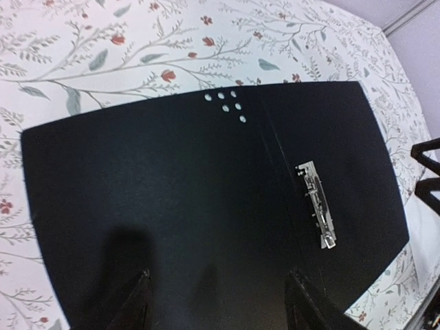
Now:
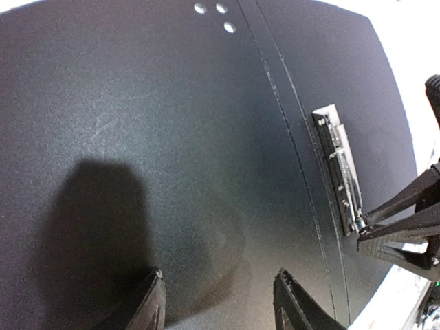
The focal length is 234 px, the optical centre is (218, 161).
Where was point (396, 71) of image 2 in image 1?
[382, 115]
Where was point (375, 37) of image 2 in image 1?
[361, 91]
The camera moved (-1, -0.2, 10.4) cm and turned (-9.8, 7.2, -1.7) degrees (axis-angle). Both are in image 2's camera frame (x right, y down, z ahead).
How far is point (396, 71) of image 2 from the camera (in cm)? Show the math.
Same point in image 1: (382, 115)
Lens distortion: too large to triangulate
Depth by eye ~ 26.7 cm
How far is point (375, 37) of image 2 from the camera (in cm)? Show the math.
Same point in image 1: (361, 91)
Lens distortion: too large to triangulate
Depth by eye ~ 24.5 cm
